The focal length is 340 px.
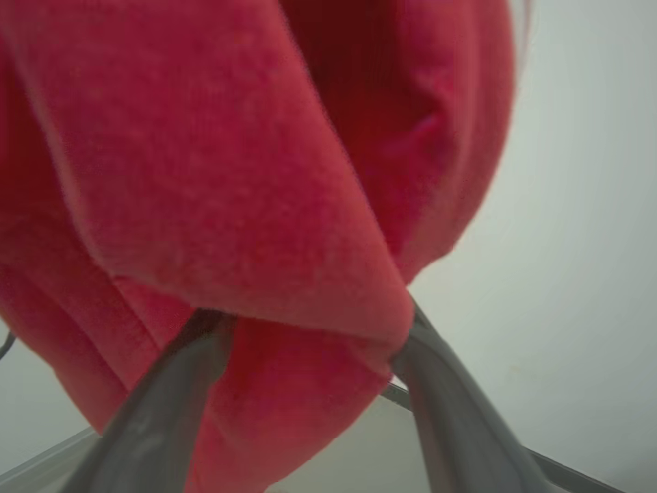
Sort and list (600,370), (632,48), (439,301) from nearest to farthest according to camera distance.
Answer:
(632,48)
(600,370)
(439,301)

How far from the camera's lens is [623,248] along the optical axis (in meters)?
0.441

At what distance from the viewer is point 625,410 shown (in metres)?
0.474

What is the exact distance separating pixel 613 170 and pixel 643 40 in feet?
0.475

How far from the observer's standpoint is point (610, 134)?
0.426 m

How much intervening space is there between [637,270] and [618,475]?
0.346 meters

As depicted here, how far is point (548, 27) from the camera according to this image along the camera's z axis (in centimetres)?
44.2

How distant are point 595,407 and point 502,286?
0.231 metres

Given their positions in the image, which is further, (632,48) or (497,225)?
(497,225)

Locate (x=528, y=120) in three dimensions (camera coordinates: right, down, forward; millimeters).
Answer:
(280, -176, 483)

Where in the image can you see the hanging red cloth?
[225, 205]

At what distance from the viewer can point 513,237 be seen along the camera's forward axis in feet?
1.743

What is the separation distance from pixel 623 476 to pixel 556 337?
24.9 cm

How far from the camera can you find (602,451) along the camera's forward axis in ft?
1.662

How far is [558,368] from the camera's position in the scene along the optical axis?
0.527 m

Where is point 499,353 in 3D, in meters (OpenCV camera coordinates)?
(0.305, 0.192, 0.588)

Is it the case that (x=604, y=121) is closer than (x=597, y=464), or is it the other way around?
(x=604, y=121)

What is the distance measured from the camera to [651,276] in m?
0.427
